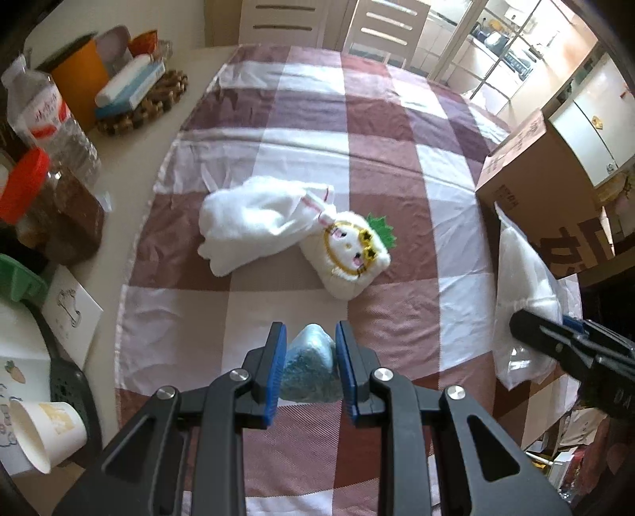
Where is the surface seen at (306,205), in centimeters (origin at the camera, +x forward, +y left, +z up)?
(20.3, 0.5, 5.3)

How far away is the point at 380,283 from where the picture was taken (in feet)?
0.75

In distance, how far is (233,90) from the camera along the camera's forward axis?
0.924 ft

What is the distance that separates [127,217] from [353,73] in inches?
17.29

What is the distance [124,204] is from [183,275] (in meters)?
0.12

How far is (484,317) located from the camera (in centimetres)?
24.1

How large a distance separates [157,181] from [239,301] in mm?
168

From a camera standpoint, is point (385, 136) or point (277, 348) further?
point (385, 136)

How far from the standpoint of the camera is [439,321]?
22.9 cm

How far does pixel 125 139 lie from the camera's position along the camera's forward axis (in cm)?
23.2

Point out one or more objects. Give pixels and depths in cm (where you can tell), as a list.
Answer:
- water bottle [38, 107]
- checked tablecloth [357, 119]: 29.8 cm
- red-lidded jar [52, 206]
- white cloth pouch [254, 222]: 18.4 cm
- small blue wrapped packet [312, 367]: 10.1 cm
- paper cup [44, 433]

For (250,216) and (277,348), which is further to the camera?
(250,216)

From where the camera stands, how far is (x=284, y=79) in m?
0.31

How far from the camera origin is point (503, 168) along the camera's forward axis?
0.770 feet

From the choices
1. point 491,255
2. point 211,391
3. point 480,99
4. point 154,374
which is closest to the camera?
point 211,391

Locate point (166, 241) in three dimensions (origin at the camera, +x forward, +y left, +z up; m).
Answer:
(0.205, 0.141, 0.026)

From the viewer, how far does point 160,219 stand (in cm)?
21.0

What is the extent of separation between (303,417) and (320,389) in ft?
0.36
